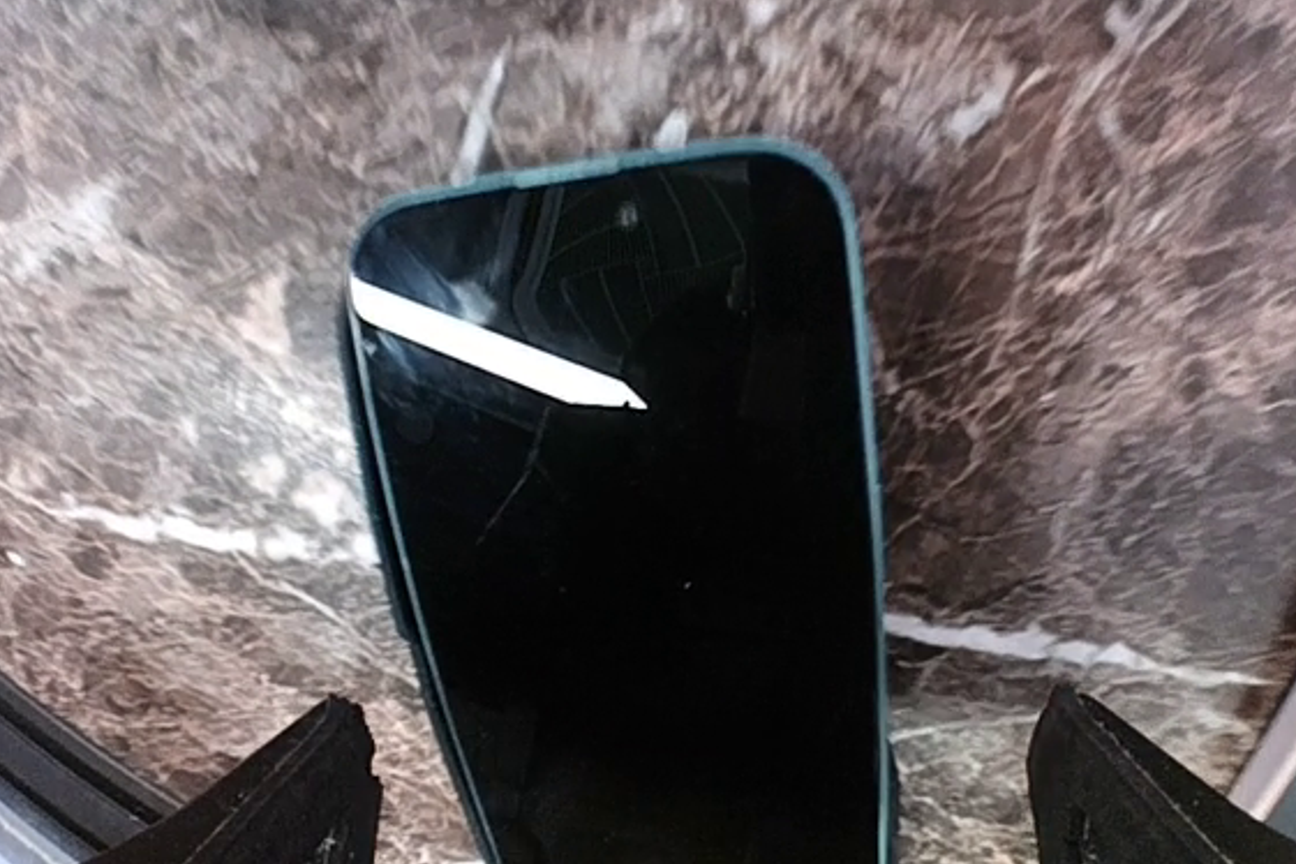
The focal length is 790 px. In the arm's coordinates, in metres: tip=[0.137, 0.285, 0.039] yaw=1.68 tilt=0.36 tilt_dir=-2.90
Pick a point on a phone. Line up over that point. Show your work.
Phone: pixel (611, 352)
Going straight down, the gripper lands at: (712, 696)
Offset right in the picture ≈ -0.013 m
Offset up in the picture ≈ 0.052 m
Picture right, in the arm's axes = (cos(yaw), sin(yaw)) = (cos(1.68), sin(1.68)) = (-0.109, 0.994)
Picture up, in the arm's axes = (-sin(yaw), cos(yaw)) = (-0.994, -0.109)
Move = offset right × picture right + offset up × picture up = -0.013 × (-0.109, 0.994) + 0.052 × (-0.994, -0.109) = (-0.050, -0.019) m
Goal = tip + move = (0.137, 0.285) + (-0.050, -0.019) = (0.087, 0.266) m
Distance to move = √((-0.050)² + (-0.019)²) = 0.053 m
Lined up before the move (within 0.02 m)? 0.053 ≥ 0.02, so no
